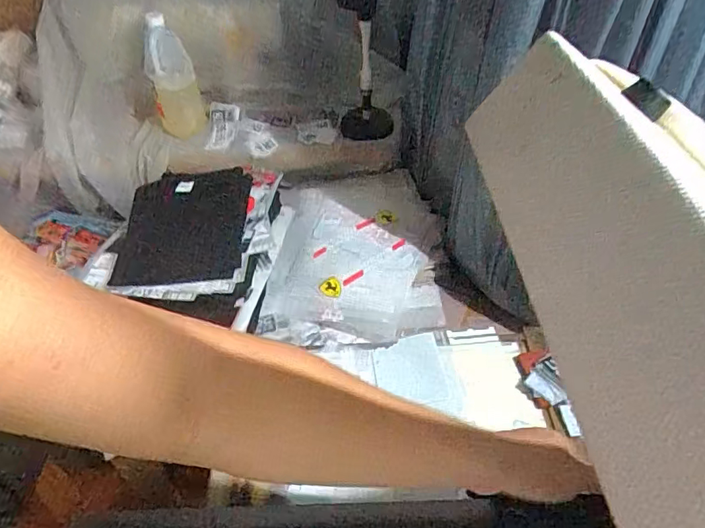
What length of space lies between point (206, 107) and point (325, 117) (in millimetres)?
266

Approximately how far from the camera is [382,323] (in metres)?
0.810

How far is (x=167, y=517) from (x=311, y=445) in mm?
175

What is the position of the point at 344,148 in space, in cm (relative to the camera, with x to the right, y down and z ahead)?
(-1.6, -24.6, 105.6)

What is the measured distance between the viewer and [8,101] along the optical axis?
43.07 inches

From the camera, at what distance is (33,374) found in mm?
225

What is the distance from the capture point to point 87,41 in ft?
3.304

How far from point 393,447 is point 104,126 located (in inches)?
37.60

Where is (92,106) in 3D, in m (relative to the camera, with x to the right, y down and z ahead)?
(-0.534, -0.323, 1.020)

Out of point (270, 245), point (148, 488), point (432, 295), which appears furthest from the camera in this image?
point (432, 295)

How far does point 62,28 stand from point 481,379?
1046mm

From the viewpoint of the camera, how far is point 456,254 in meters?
0.853

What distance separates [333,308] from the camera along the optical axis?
831mm

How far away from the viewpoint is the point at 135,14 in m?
0.944

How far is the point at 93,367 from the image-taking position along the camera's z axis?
0.248 metres

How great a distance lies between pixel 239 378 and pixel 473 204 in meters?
0.579

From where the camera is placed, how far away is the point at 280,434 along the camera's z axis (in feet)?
1.066

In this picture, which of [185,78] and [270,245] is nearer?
[270,245]

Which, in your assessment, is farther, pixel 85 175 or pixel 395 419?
pixel 85 175

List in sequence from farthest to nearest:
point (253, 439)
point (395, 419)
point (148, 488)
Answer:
point (148, 488)
point (395, 419)
point (253, 439)

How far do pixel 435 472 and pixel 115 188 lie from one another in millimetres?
942

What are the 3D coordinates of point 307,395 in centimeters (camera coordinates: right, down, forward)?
(-3.0, 8.7, 32.9)

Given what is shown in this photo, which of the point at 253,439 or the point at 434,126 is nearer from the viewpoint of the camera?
the point at 253,439
